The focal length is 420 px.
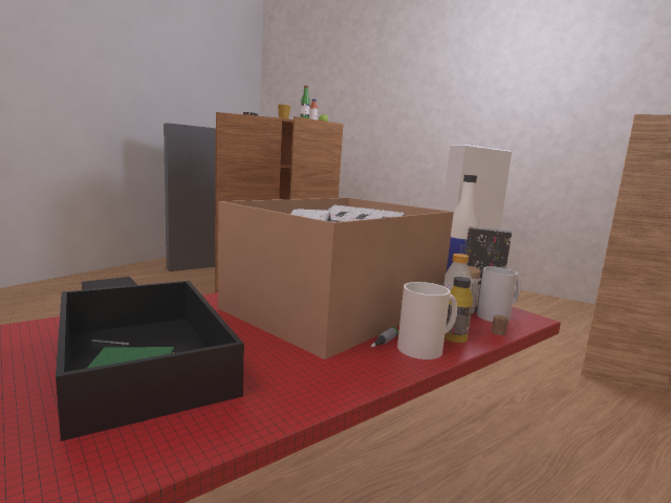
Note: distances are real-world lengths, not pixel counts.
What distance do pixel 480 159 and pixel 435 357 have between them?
5.746 feet

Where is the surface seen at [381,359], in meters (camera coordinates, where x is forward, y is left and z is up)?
(0.675, -0.074, -0.176)

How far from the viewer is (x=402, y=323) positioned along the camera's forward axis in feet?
2.31

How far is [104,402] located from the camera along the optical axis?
0.46 meters

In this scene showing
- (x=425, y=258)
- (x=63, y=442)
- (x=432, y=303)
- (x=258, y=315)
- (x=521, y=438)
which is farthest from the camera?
(x=521, y=438)

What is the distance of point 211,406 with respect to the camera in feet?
1.71

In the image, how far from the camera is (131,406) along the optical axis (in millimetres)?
471

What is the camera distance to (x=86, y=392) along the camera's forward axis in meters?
0.44

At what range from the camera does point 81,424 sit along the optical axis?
44.7 cm

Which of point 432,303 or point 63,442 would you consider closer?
point 63,442

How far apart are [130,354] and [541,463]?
4.418ft

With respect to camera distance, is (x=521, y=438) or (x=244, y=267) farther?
(x=521, y=438)

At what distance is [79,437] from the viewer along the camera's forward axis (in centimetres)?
44.8

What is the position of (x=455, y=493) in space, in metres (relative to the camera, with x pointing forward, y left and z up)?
(1.203, -0.348, -0.700)

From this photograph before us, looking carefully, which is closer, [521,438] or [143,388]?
[143,388]

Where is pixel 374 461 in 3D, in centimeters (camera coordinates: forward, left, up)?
(130.9, -12.4, -66.3)

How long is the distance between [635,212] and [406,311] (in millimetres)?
1625

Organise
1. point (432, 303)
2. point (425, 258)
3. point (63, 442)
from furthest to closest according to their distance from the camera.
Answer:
point (425, 258)
point (432, 303)
point (63, 442)

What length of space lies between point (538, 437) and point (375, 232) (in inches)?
48.73

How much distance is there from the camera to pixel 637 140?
174.0 centimetres

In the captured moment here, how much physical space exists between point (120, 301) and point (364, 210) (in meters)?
0.53

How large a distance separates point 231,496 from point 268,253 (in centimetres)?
80.4

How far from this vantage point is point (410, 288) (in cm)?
73.1
